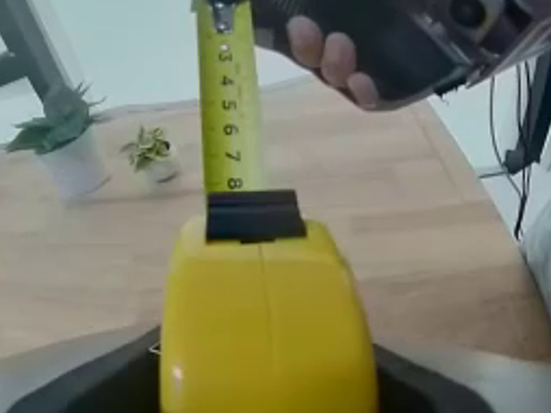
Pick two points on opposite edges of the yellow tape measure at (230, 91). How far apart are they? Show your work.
Actual span ≈ 2.1 cm
Endpoints: (201, 93), (257, 90)
Span in pixels = √((257 - 201)² + (93 - 90)²) = 56 px
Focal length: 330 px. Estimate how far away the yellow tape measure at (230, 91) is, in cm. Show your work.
Depth = focal length · actual span / span in pixels = 330 · 2.1 / 56 = 12.4 cm
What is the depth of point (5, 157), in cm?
76.1
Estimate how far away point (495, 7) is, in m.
0.110
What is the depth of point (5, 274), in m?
0.409
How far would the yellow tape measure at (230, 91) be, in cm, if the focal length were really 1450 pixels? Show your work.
Depth = focal length · actual span / span in pixels = 1450 · 2.1 / 56 = 54.4 cm
